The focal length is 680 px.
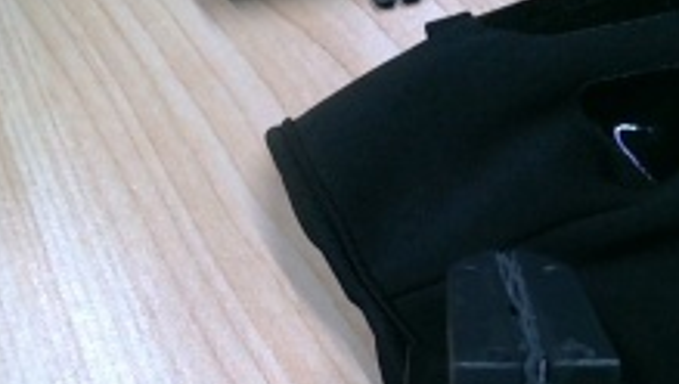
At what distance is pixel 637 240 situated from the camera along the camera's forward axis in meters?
0.101

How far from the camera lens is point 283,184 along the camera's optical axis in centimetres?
12.5

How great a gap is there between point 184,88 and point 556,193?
3.39 inches

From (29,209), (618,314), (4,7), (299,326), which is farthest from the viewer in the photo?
(4,7)

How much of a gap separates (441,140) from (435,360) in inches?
1.63

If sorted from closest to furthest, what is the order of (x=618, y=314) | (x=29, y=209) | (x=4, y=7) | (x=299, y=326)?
(x=618, y=314) → (x=299, y=326) → (x=29, y=209) → (x=4, y=7)

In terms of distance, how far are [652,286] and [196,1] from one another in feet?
0.407

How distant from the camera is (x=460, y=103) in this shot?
0.396ft

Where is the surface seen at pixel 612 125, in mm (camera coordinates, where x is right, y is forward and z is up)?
(50, 120, 13)

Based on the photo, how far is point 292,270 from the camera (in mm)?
123

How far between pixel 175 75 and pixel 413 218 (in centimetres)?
7.3

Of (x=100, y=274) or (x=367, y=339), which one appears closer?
(x=367, y=339)

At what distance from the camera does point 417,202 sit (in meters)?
0.113

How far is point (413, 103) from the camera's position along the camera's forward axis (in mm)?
121

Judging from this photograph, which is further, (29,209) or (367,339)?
(29,209)

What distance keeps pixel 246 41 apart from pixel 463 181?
0.070m

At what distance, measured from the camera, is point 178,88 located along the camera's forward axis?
15.6 centimetres

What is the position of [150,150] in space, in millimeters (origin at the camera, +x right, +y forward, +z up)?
(-38, 148, 8)

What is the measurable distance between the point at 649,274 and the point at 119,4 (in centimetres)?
13.7

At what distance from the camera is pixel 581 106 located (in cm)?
12.3

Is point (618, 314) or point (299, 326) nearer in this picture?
point (618, 314)

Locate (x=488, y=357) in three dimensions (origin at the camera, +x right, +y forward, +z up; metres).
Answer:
(0.016, 0.072, -0.018)

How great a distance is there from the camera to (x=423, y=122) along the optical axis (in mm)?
119
